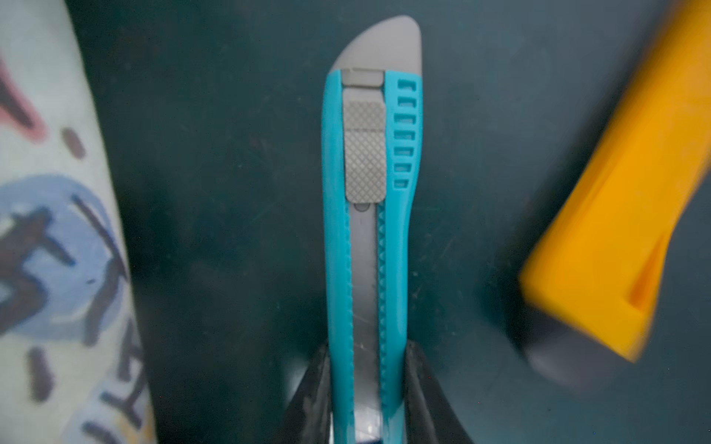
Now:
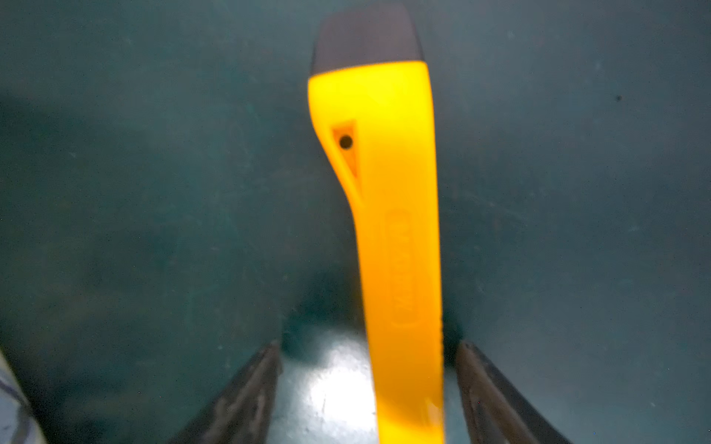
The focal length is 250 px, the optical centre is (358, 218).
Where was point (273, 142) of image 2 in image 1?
[560, 85]
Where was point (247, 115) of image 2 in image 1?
[545, 46]
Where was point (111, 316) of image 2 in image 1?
[305, 190]
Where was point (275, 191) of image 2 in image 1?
[542, 133]
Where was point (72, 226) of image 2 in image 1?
[303, 76]
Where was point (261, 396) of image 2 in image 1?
on the gripper
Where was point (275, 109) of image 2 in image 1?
[575, 53]
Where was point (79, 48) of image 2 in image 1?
out of view
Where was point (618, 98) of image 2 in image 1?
out of view
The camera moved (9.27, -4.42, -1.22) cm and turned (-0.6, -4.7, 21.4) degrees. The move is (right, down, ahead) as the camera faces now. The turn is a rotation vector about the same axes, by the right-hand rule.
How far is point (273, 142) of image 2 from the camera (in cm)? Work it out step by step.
Match in image 1: (560, 85)
Lens distortion: small, but non-square pixels can throw off triangulation
Depth by eye ≈ 9.7 cm
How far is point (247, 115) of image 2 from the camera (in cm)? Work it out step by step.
Match in image 1: (545, 46)
Lens distortion: small, but non-square pixels can throw off triangulation
Depth by eye ≈ 9.8 cm
